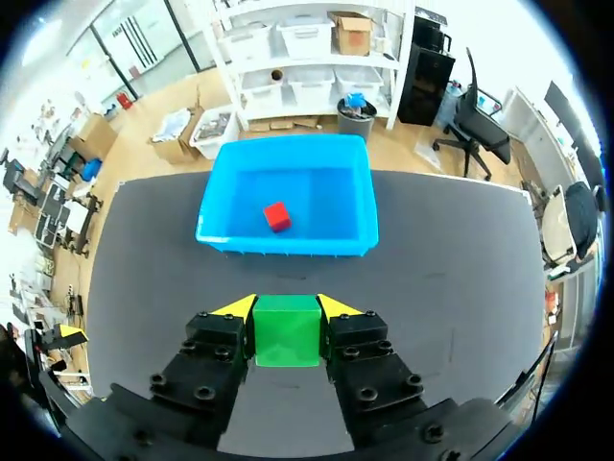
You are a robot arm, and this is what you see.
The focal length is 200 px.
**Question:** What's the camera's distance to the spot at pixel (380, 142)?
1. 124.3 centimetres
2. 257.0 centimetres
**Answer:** 1. 124.3 centimetres

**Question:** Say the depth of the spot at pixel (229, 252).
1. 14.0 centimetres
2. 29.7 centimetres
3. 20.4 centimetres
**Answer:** 2. 29.7 centimetres

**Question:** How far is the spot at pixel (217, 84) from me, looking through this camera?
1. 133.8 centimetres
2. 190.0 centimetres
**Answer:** 2. 190.0 centimetres

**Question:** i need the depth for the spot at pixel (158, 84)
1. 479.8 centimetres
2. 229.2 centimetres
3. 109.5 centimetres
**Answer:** 2. 229.2 centimetres

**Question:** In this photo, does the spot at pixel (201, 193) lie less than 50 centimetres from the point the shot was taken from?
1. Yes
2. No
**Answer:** 1. Yes

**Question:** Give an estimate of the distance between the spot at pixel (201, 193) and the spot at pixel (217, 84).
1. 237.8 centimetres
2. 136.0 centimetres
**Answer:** 1. 237.8 centimetres

